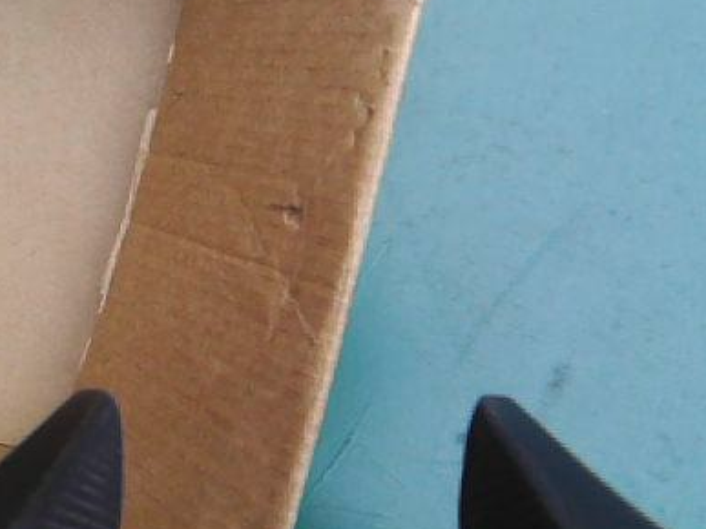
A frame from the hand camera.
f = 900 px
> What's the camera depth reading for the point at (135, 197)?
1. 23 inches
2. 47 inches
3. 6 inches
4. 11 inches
4
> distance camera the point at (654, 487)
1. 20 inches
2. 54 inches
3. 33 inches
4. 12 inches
4
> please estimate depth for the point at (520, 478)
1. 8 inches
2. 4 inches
2
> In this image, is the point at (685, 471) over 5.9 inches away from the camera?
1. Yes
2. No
1
